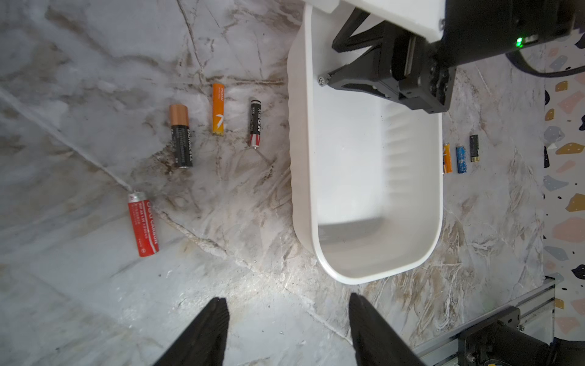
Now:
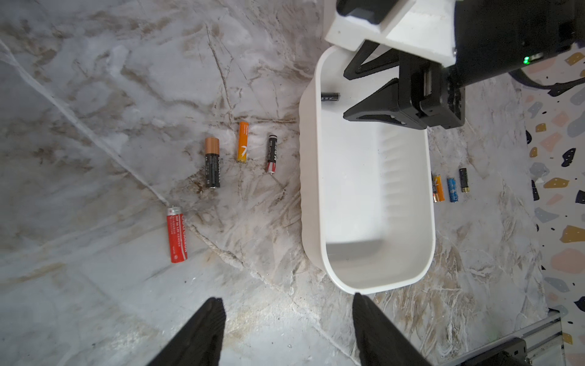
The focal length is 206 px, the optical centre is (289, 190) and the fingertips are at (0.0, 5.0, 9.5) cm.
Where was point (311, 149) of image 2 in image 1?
[300, 120]
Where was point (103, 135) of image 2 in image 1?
[33, 103]
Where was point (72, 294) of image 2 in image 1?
[23, 297]
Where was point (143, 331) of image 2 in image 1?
[114, 330]
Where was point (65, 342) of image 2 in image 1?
[21, 349]
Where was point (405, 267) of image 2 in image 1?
[407, 249]
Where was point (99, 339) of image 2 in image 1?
[63, 342]
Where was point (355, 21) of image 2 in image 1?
out of view
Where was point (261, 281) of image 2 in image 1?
[248, 269]
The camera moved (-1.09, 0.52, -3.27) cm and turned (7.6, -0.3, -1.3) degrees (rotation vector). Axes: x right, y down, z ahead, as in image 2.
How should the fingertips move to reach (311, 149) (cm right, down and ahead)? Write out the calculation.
Same point in image 1: (300, 120)
Lens distortion: small
With the camera's turn undone = (300, 120) rotated by (-7.6, 0.3, 1.3) degrees = (302, 150)
Shift in x = 302 - 311 = -9 px, too small to triangulate
Estimated depth ≈ 20.1 cm
Right of the camera ≈ 2.2 cm
Down from the camera ≈ -3.8 cm
Offset = (right, down, depth) - fingertips = (2.2, -3.8, 20.1) - (0.0, 5.0, 9.5) = (2.2, -8.8, 10.6) cm
Is that point where the fingertips would close? no
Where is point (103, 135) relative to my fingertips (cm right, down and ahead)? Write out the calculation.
Same point in image 1: (33, 103)
Lens distortion: small
With the camera's turn undone = (33, 103) rotated by (-7.6, 0.3, 1.3) degrees = (49, 129)
Shift in x = 49 - 103 = -54 px
Pixels from centre = 49 - 289 = -240 px
Depth = (focal length * move right - pixels from centre * move ahead) / shift = (206 * (-1.09) - (-240) * (-3.27)) / (-54) = (-224.54 - 784.8) / (-54) = -1009.34 / (-54) = 18.7 cm
Right of the camera ≈ -16.9 cm
Down from the camera ≈ -4.8 cm
Offset = (right, down, depth) - fingertips = (-16.9, -4.8, 18.7) - (0.0, 5.0, 9.5) = (-16.9, -9.8, 9.2) cm
Is that point where the fingertips would close? no
